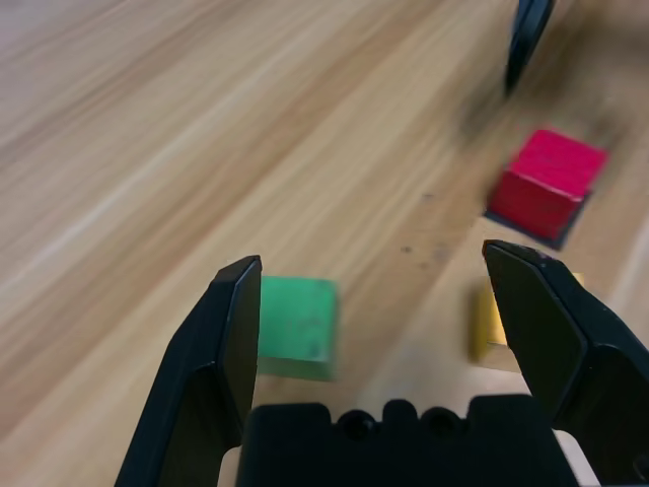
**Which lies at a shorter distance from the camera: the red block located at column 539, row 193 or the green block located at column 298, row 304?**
green block

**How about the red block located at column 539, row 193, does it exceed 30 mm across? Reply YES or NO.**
YES

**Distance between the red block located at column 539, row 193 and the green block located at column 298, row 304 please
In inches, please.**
5.8

